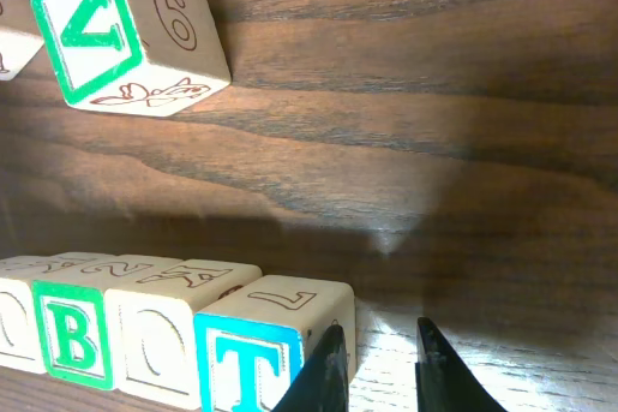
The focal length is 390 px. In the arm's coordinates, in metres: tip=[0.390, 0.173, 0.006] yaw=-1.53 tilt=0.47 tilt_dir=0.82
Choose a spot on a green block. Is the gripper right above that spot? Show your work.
Green block: pixel (69, 306)
Spot straight below the gripper: (386, 332)
Gap right in the picture ≈ -0.083 m
Gap up in the picture ≈ 0.007 m
Picture right, in the arm's axes = (cos(yaw), sin(yaw)) = (cos(-1.53), sin(-1.53)) = (0.041, -0.999)
Picture up, in the arm's axes = (-sin(yaw), cos(yaw)) = (0.999, 0.041)
Move = gap right × picture right + gap up × picture up = -0.083 × (0.041, -0.999) + 0.007 × (0.999, 0.041) = (0.004, 0.083) m
New position = tip + move = (0.390, 0.173) + (0.004, 0.083) = (0.394, 0.256) m
Distance to move = √(0.004² + 0.083²) = 0.083 m
Lined up (within 0.02 m)? 0.083 ≥ 0.02, so no
